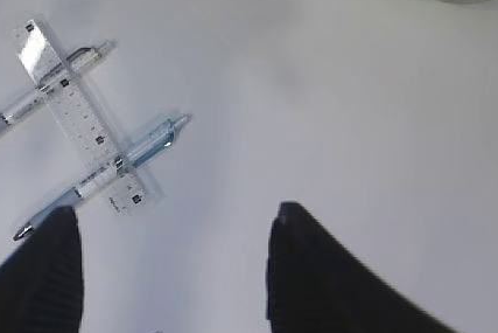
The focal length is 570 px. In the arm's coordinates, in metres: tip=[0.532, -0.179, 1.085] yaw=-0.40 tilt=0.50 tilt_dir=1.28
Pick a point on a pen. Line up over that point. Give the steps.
Pen: pixel (165, 134)
Spot straight below the gripper: (187, 162)
Error right in the image ≈ -0.016 m
Error up in the image ≈ 0.020 m
Image right, in the arm's axes = (cos(yaw), sin(yaw)) = (cos(-0.40), sin(-0.40)) = (0.921, -0.389)
Image up, in the arm's axes = (-sin(yaw), cos(yaw)) = (0.389, 0.921)
Move = error right · image right + error up · image up = -0.016 · (0.921, -0.389) + 0.020 · (0.389, 0.921) = (-0.007, 0.025) m
New position = tip + move = (0.532, -0.179) + (-0.007, 0.025) = (0.525, -0.154) m
Length of the move = √((-0.007)² + 0.025²) = 0.026 m
Lined up already (within 0.02 m)? 0.026 ≥ 0.02, so no
